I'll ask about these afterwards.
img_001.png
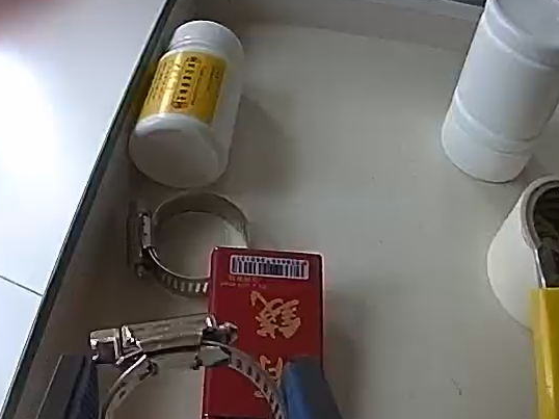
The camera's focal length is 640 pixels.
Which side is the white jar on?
left

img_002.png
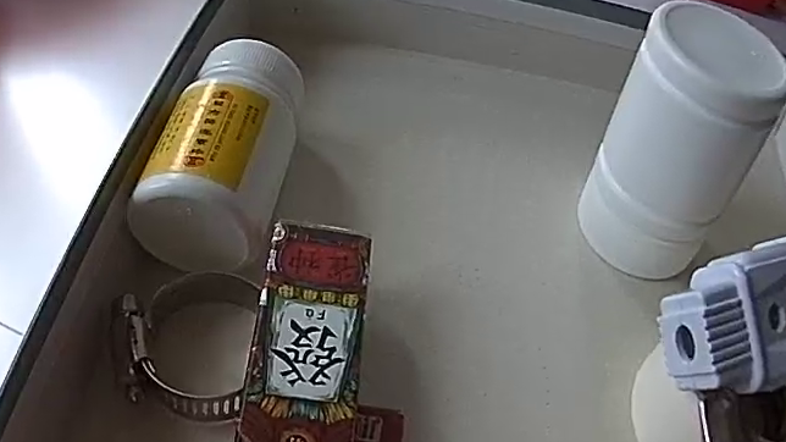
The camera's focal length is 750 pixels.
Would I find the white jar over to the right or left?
right

